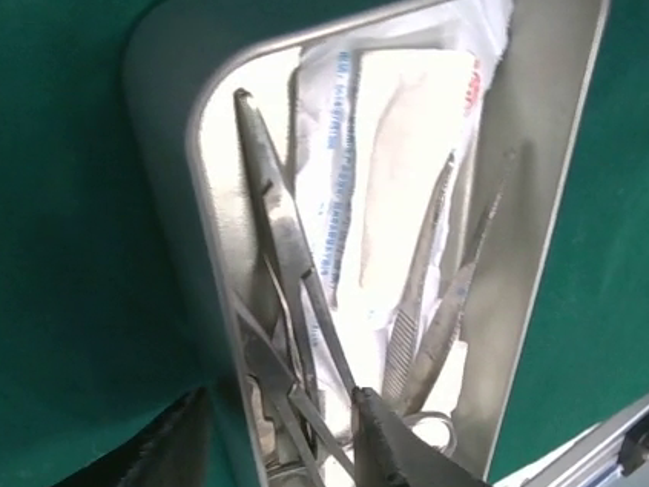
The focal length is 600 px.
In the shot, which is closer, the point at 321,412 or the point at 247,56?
the point at 247,56

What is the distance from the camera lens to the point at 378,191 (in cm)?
13.7

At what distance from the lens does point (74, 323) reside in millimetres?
123

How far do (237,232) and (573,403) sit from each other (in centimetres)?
26.3

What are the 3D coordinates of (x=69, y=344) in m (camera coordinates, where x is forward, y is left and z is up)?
(0.125, 0.054, -0.022)

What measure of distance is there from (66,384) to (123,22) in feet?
0.255

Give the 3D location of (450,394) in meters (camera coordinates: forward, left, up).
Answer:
(0.201, -0.043, -0.051)

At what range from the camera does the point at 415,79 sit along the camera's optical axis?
12.5 centimetres

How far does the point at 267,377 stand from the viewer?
14.9 centimetres

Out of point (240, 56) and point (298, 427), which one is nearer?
point (240, 56)

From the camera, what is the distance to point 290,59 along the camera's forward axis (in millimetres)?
117

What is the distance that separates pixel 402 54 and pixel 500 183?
51 mm

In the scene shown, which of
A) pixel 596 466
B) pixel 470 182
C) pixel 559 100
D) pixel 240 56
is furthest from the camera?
pixel 596 466

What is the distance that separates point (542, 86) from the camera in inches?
5.37

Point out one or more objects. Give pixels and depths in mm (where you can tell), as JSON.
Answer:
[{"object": "wall", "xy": [174, 212]}, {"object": "white packet", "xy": [390, 135], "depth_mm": 130}]

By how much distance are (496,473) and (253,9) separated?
0.295 meters

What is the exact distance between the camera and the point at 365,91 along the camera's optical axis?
12.2 centimetres

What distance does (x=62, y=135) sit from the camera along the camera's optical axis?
10.2cm
